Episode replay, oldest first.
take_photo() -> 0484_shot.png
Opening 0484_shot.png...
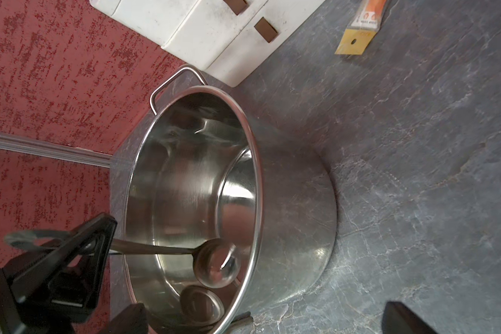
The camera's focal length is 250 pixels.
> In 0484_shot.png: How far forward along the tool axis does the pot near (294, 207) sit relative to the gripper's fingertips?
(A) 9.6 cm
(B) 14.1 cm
(B)
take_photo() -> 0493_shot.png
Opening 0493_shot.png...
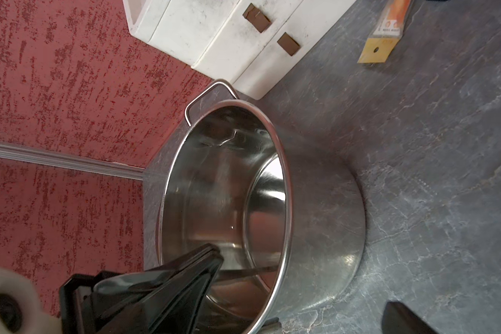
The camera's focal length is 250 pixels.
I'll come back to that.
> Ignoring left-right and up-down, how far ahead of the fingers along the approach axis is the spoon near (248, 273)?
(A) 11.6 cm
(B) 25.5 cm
(B)
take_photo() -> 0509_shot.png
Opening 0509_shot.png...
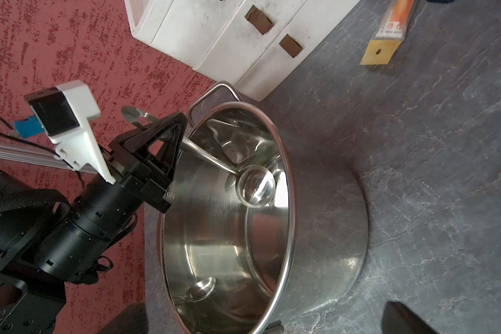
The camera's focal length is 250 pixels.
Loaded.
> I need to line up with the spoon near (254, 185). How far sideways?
left 1.5 cm
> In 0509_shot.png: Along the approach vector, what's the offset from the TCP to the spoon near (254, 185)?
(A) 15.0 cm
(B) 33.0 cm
(B)
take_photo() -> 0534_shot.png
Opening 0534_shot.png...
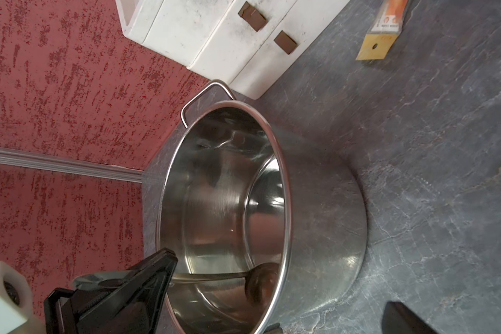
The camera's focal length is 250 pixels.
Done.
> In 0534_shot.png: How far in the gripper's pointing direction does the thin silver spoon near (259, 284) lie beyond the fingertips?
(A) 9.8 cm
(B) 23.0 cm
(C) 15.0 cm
(B)
